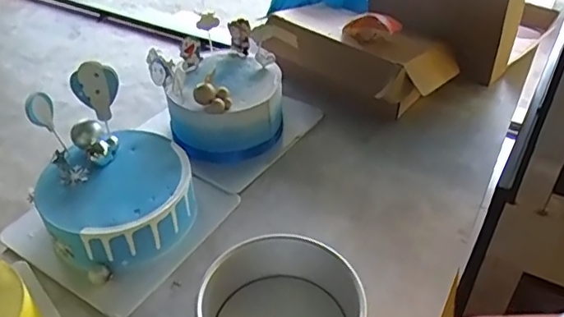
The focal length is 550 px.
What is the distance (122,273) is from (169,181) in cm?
14.2

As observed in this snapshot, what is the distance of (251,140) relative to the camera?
93.2 cm

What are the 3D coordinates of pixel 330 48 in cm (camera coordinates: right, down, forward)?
(9.0, -20.2, 100.6)

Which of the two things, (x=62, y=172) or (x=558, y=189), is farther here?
(x=558, y=189)

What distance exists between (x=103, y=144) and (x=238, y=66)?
0.30 meters

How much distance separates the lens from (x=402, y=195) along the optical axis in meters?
0.89

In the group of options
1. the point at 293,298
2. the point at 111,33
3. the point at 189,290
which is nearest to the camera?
the point at 293,298

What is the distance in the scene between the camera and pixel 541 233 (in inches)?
39.20

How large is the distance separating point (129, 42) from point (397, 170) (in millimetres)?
1917

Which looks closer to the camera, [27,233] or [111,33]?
[27,233]

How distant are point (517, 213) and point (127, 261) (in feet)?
2.25

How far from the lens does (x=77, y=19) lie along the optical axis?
8.561 ft

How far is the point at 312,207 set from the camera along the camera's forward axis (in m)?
0.86

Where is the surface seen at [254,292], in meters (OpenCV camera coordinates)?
(-0.034, 0.167, 0.679)

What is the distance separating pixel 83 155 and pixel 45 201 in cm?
9.1

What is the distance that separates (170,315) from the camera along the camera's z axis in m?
0.72

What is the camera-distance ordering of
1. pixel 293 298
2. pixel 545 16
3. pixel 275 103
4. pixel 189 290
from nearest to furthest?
pixel 293 298, pixel 189 290, pixel 275 103, pixel 545 16

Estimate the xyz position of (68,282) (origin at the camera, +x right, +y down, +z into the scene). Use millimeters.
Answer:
(-295, 172, 754)

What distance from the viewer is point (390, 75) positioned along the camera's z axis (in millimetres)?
939

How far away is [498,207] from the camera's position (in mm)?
1005

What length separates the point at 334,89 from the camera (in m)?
1.00

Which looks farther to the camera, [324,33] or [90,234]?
[324,33]

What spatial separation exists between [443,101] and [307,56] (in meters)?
0.27
